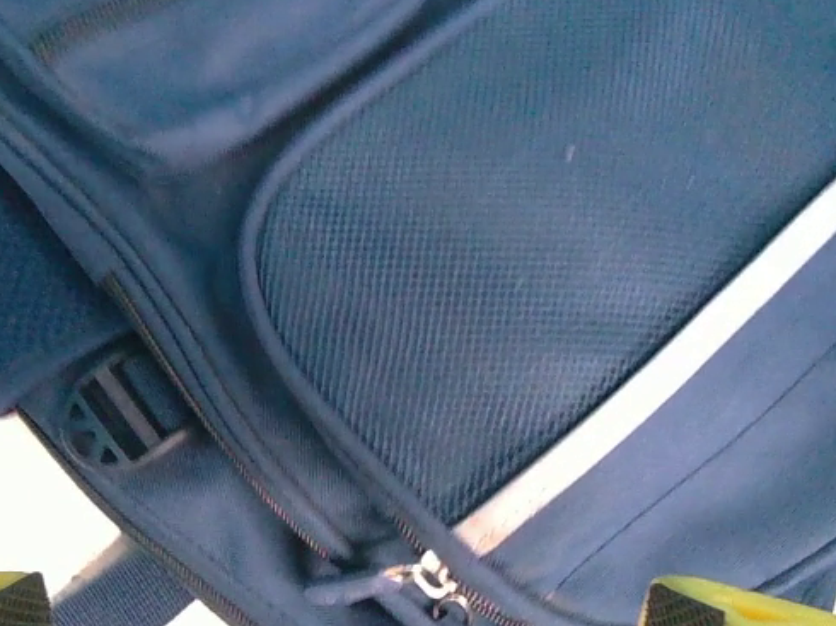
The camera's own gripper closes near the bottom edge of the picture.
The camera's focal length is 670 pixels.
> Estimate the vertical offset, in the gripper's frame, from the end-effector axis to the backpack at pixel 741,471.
Down: 3.1 cm
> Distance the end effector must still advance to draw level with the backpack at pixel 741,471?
About 7.6 cm
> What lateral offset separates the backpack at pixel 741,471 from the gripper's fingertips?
Right: 10.5 cm
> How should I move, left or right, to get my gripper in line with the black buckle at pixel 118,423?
Left
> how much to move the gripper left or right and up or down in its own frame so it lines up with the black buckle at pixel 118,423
Left: 6.0 cm, then down: 2.3 cm
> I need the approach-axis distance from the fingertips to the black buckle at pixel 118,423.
About 8.5 cm
